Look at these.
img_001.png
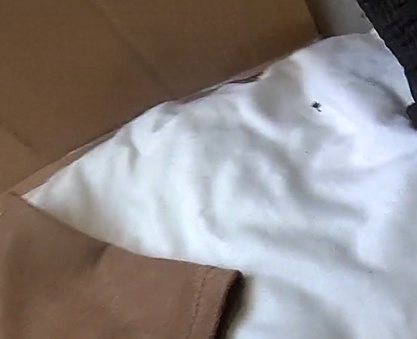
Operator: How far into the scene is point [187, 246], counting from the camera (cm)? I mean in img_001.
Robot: 20.3 cm
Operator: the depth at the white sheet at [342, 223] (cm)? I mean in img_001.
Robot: 17.6 cm
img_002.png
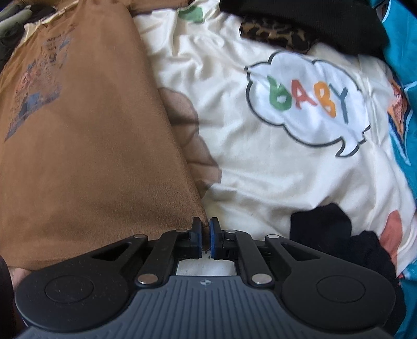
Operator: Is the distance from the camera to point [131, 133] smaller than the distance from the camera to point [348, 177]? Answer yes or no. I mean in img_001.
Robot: no
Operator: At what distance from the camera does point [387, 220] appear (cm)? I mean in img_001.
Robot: 16.8 cm
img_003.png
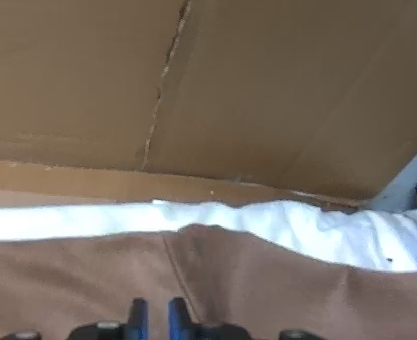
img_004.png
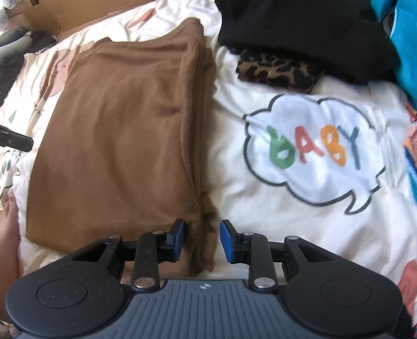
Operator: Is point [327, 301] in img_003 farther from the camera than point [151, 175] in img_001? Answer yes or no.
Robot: no
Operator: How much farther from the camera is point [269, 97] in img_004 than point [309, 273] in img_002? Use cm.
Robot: 15.6 cm
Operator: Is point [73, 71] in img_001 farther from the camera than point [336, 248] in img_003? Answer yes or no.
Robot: yes
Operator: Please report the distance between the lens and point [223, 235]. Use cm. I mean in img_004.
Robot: 11.8 cm
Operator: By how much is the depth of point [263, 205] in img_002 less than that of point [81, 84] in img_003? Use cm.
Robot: 10.3 cm
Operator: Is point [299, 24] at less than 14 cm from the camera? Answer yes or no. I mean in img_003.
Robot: no
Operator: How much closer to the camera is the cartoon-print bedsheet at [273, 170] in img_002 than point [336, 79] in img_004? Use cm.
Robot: 2.9 cm
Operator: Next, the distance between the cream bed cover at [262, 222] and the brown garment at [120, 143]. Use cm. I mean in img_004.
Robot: 16.3 cm
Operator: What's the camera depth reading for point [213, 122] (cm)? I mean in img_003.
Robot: 31.3 cm
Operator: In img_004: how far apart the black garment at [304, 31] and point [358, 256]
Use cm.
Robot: 25.0 cm
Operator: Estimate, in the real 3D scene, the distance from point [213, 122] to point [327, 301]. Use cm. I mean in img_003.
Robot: 17.8 cm
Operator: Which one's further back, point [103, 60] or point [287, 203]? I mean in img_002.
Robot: point [103, 60]
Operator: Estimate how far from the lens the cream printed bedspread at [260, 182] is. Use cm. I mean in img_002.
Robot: 17.6 cm
